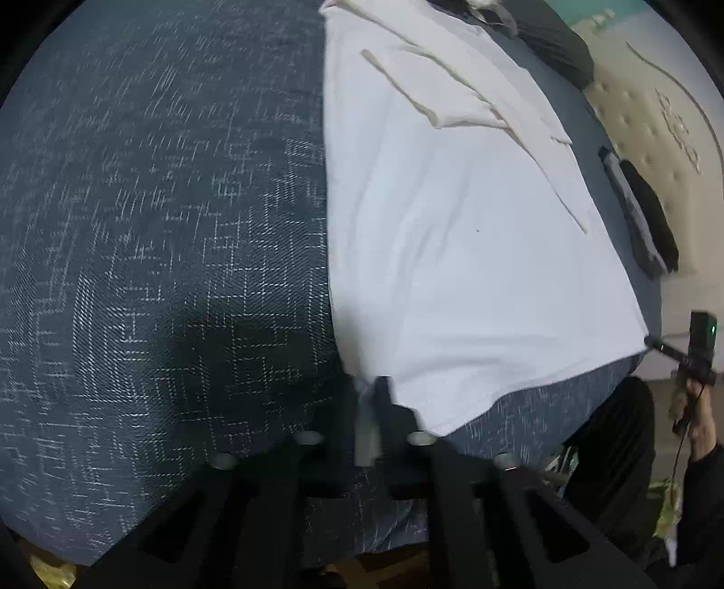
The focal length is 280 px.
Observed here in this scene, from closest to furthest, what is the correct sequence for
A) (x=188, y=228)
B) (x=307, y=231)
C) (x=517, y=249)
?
(x=188, y=228) → (x=307, y=231) → (x=517, y=249)

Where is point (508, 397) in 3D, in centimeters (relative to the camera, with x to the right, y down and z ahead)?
(11.2, 6.8, 18.2)

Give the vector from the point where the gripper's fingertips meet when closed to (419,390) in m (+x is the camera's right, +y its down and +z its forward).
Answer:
(0.032, 0.010, 0.014)

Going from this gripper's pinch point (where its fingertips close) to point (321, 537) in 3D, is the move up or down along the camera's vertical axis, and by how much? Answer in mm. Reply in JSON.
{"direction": "down", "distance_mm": 81}

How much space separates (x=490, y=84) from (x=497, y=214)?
0.230 m

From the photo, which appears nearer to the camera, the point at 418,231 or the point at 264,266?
the point at 264,266

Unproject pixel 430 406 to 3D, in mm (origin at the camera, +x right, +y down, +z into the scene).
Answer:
(39, 55, 146)

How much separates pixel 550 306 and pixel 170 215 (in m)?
0.297

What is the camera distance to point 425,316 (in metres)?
0.152

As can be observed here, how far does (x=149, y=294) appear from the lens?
9.6 cm

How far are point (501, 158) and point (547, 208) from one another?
0.085 m

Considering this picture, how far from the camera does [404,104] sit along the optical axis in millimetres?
181

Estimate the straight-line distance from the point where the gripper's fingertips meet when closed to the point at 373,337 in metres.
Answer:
0.022

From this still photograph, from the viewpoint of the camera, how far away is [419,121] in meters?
0.184

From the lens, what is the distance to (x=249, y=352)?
11.2cm

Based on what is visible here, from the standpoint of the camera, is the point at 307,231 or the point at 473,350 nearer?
the point at 307,231

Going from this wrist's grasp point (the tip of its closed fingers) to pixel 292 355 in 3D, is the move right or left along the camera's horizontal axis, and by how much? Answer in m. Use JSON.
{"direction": "left", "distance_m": 0.030}

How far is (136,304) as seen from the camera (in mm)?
92

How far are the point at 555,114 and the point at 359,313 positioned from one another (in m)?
0.600

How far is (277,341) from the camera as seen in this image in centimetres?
11.8

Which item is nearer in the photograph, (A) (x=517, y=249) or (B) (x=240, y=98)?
(B) (x=240, y=98)

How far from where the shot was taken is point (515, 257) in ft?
0.667

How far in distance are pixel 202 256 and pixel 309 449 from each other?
92 millimetres

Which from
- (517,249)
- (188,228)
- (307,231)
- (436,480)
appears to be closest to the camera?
(436,480)

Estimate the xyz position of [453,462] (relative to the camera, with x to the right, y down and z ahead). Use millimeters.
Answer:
(26, 44, 67)

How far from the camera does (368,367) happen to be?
133 millimetres

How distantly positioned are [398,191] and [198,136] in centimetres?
12.4
